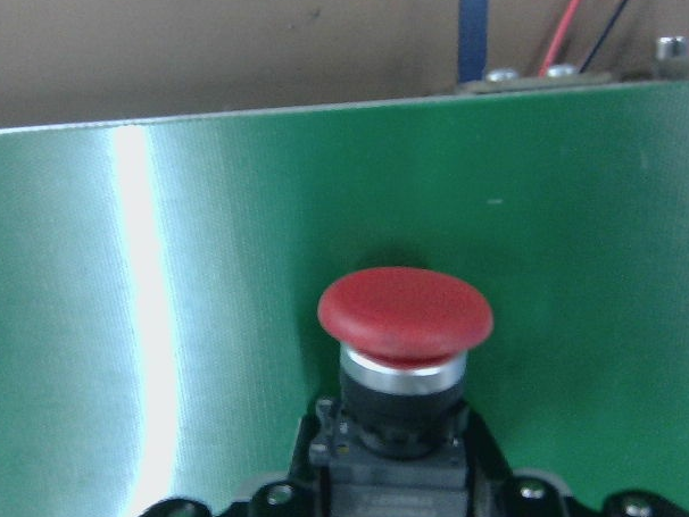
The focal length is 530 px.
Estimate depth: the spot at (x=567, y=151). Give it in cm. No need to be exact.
approximately 13 cm
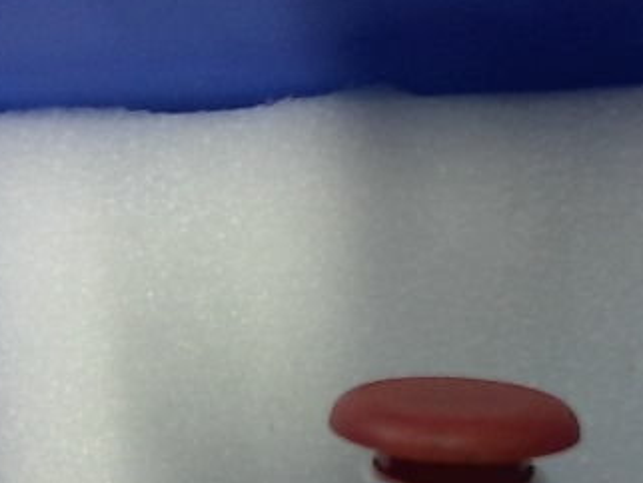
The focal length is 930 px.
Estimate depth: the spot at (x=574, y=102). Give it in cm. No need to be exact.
approximately 18 cm
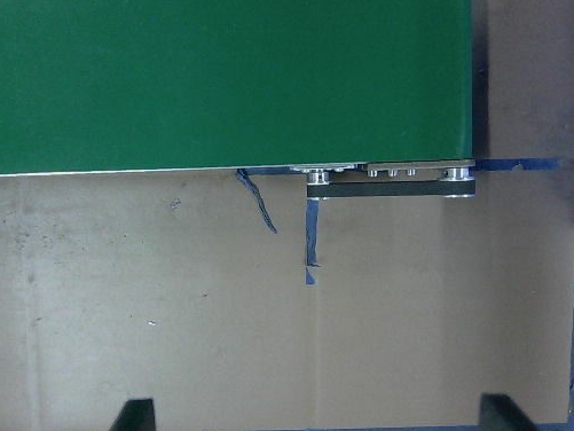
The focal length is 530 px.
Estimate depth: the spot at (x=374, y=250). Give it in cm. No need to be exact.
approximately 47 cm
